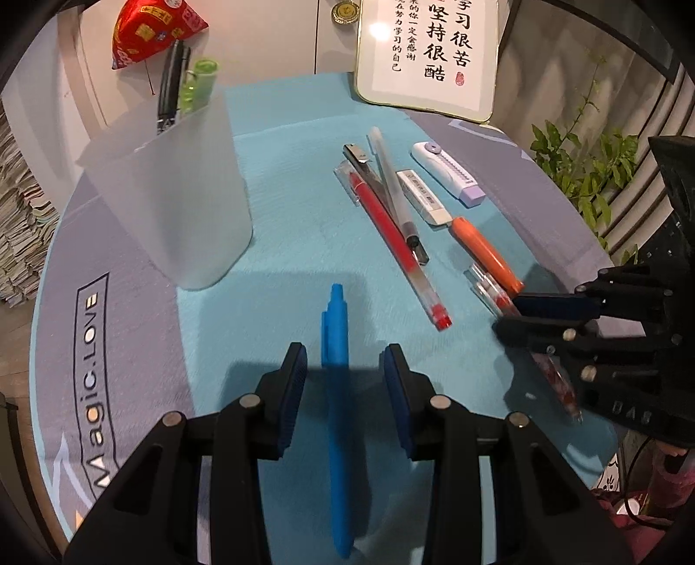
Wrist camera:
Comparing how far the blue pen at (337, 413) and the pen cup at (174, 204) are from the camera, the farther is the blue pen.
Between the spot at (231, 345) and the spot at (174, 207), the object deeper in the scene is the spot at (231, 345).
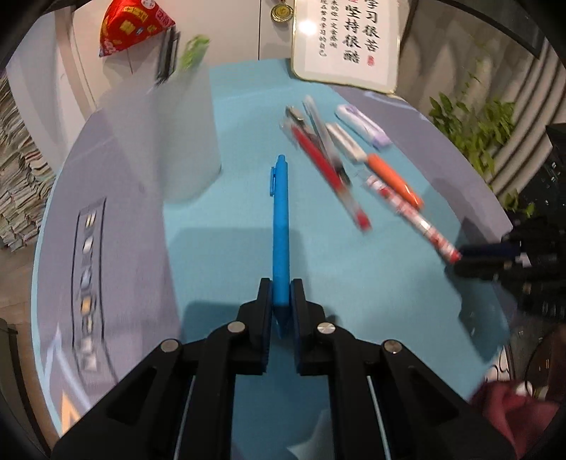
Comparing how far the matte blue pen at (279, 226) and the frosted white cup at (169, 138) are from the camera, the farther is the matte blue pen.
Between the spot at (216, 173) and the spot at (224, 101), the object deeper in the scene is the spot at (224, 101).
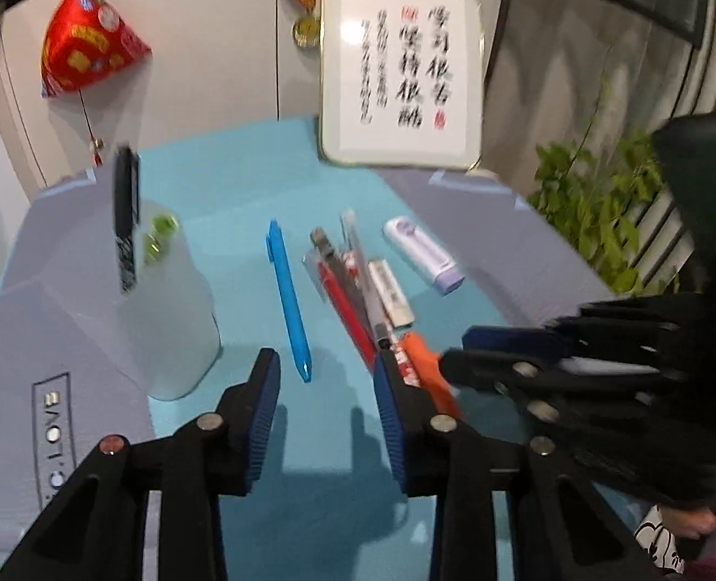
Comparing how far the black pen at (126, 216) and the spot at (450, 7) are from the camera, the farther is the spot at (450, 7).
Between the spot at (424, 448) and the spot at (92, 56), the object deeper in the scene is the spot at (92, 56).
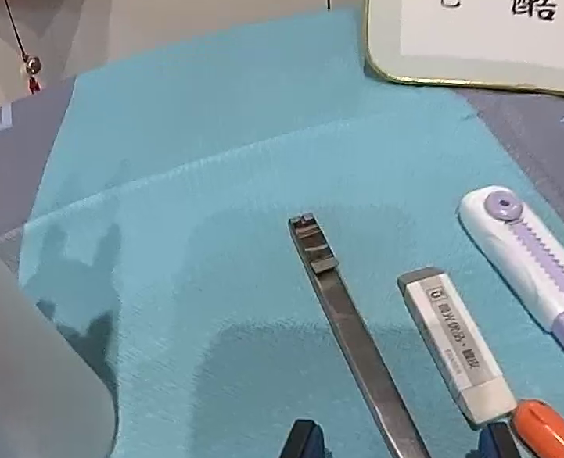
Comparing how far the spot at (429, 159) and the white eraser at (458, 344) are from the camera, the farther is the spot at (429, 159).
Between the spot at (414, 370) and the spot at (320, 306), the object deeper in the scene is the spot at (320, 306).
